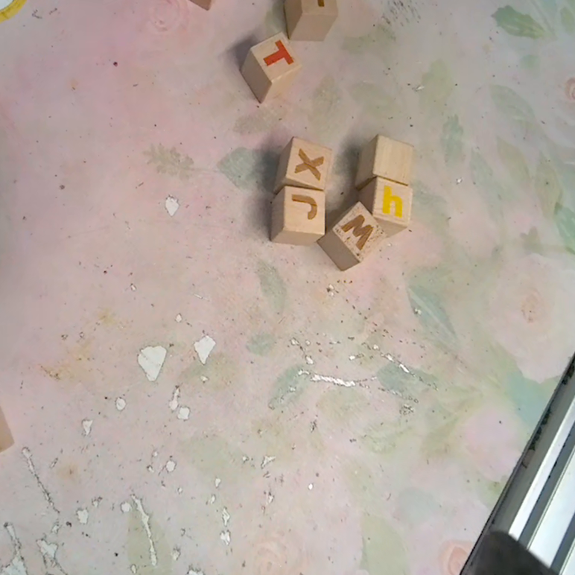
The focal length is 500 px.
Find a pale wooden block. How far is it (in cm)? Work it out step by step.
Location: (298, 208)
Endpoints: (296, 243), (301, 188)
Span in pixels = √((301 - 296)² + (243 - 188)²) = 55 px
Real span ≈ 3.5 cm
Distance = focal length × real span / span in pixels = 500 × 3.5 / 55 = 31.8 cm
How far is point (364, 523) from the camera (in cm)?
33.1
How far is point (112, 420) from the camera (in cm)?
31.2
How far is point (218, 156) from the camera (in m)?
0.36
